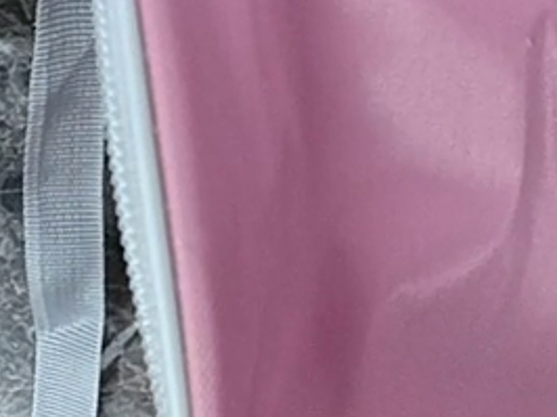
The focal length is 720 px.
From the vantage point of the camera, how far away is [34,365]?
0.180 metres

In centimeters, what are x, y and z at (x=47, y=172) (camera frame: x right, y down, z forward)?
(-6.1, -0.9, 18.2)

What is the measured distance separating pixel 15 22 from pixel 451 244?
0.130m

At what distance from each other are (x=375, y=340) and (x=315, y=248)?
29 mm

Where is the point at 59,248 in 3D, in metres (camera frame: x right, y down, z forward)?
(-0.057, 0.011, 0.182)

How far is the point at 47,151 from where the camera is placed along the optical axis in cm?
18.2

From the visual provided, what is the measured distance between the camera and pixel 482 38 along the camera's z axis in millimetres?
177

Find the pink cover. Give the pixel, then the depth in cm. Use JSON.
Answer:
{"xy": [426, 145], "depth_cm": 17.3}

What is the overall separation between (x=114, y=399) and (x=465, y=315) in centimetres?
9.4

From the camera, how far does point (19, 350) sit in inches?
7.10

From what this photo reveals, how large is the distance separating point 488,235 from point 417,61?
47mm

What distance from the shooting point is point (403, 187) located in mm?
172

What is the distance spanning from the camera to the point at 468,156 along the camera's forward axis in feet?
0.578

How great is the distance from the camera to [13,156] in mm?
182

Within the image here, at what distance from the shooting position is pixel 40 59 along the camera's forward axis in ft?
0.600

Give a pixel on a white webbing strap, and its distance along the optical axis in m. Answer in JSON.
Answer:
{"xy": [55, 292], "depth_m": 0.182}
